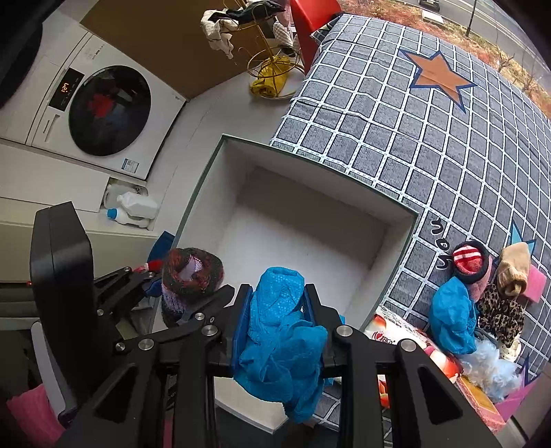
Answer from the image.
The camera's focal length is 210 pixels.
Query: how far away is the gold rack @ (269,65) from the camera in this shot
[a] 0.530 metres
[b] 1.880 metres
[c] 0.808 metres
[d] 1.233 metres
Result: c
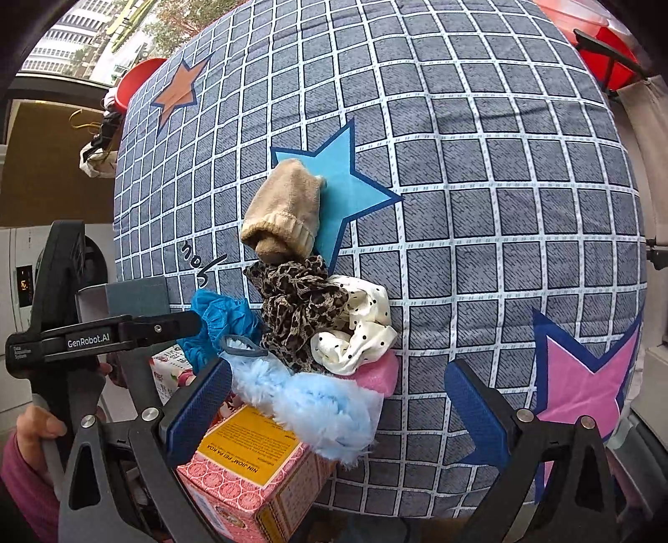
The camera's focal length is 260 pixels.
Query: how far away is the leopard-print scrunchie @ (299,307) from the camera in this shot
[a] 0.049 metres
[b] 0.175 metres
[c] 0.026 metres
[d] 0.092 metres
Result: b
